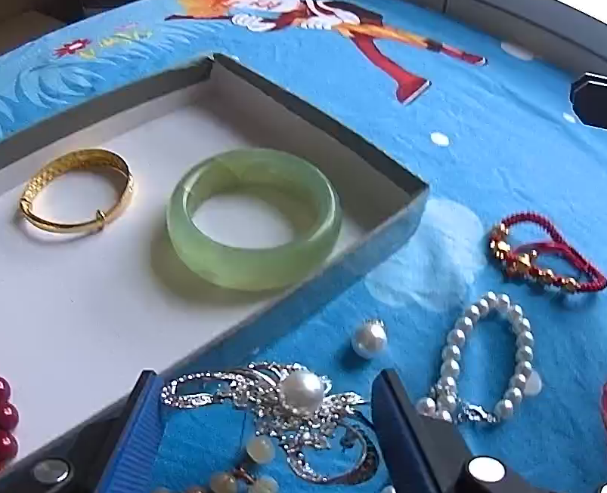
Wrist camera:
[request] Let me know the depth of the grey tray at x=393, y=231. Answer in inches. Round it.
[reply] ~8 in
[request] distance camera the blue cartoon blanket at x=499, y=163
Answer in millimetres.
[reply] ~280 mm
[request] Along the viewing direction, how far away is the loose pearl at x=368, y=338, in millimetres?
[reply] ~176 mm
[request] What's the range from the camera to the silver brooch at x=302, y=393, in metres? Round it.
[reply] ~0.11 m
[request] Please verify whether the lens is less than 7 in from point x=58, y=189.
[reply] no
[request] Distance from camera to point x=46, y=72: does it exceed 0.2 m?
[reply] yes
